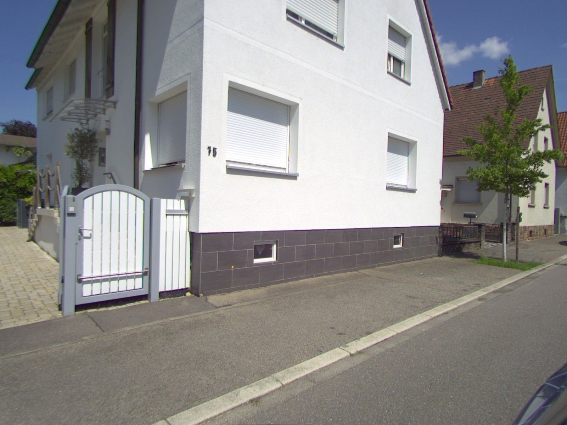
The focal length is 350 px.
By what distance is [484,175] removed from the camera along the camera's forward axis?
34.3 feet

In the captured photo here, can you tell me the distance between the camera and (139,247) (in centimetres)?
502

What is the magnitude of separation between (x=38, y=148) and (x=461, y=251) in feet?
59.3

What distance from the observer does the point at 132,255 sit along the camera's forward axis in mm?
4977

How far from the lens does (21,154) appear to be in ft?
79.7

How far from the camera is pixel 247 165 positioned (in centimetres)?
630

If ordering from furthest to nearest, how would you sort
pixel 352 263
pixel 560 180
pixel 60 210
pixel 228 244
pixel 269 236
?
1. pixel 560 180
2. pixel 352 263
3. pixel 269 236
4. pixel 228 244
5. pixel 60 210

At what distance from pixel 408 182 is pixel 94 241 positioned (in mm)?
8518

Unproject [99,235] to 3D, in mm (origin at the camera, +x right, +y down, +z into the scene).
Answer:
(-2472, 301, 4646)

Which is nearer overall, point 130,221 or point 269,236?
point 130,221

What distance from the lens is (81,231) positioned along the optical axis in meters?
4.47

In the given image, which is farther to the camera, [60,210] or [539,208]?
[539,208]

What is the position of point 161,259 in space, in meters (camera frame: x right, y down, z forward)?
(-1.84, 0.68, 5.24)

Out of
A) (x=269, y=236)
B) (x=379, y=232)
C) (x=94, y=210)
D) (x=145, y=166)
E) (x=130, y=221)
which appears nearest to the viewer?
(x=94, y=210)

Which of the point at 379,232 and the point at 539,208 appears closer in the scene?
the point at 379,232

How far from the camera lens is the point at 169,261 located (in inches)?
210

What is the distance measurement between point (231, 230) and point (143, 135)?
9.39 ft

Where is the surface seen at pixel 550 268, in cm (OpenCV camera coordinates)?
(756, 152, 1025)

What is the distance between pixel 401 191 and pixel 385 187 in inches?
32.5

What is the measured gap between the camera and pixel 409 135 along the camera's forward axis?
979 centimetres

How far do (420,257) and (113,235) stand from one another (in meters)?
8.57

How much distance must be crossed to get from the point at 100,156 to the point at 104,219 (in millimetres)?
5547

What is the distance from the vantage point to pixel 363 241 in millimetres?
8379
